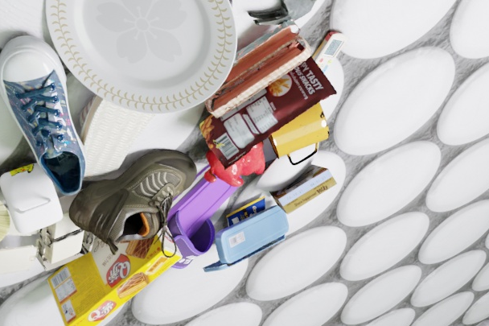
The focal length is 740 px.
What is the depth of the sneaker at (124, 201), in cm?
116.3
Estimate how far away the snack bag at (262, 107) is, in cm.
113.5
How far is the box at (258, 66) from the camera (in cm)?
110.8
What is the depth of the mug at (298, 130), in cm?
121.6
